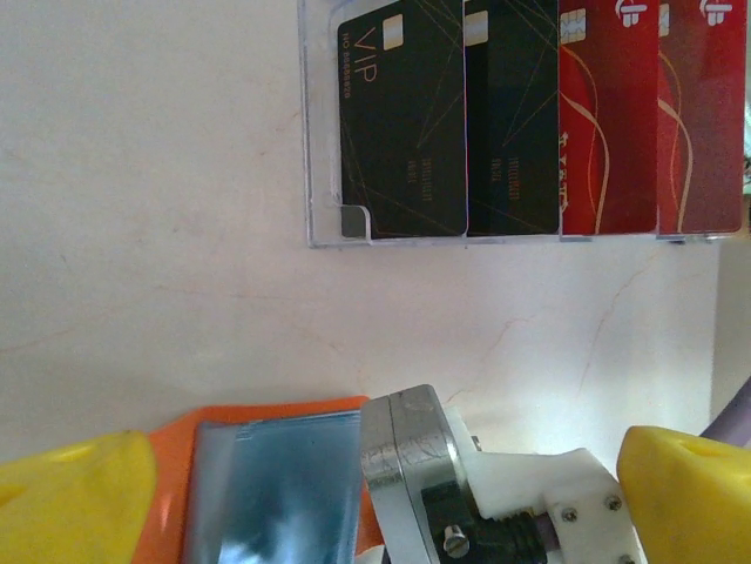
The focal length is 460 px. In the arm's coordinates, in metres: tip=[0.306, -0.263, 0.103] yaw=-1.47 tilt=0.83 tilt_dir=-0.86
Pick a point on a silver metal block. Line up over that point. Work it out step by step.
Silver metal block: pixel (404, 463)
Where the gripper would land: (217, 383)
Offset right in the picture ≈ 0.010 m
Offset up in the picture ≈ -0.005 m
Picture right, in the arm's axes = (cos(yaw), sin(yaw)) = (cos(-1.47), sin(-1.47)) = (0.101, -0.995)
Picture up, in the arm's axes = (-sin(yaw), cos(yaw)) = (0.995, 0.101)
Move = offset right × picture right + offset up × picture up = 0.010 × (0.101, -0.995) + (-0.005) × (0.995, 0.101) = (-0.004, -0.010) m
Target = tip + move = (0.306, -0.263) + (-0.004, -0.010) = (0.302, -0.273) m
Distance to move = √((-0.004)² + (-0.010)²) = 0.011 m
Lined up to begin with (within 0.02 m)? 0.011 < 0.02, so yes
